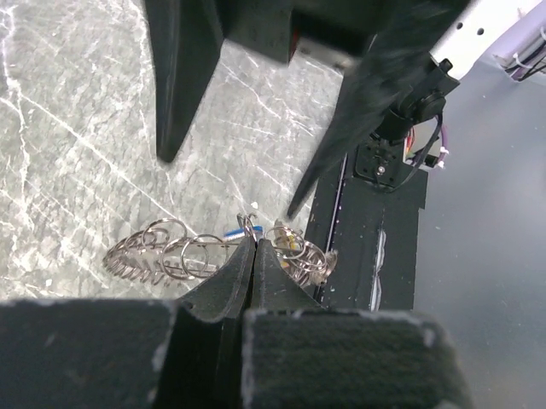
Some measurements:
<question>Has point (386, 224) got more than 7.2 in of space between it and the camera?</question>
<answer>yes</answer>
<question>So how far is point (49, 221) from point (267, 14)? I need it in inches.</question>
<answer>about 13.9 in</answer>
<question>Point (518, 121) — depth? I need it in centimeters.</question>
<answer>about 59.1 cm</answer>
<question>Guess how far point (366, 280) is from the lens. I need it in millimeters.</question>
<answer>about 415 mm</answer>
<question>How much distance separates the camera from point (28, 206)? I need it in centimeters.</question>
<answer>about 38.0 cm</answer>
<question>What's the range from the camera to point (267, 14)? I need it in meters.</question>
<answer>about 0.151 m</answer>
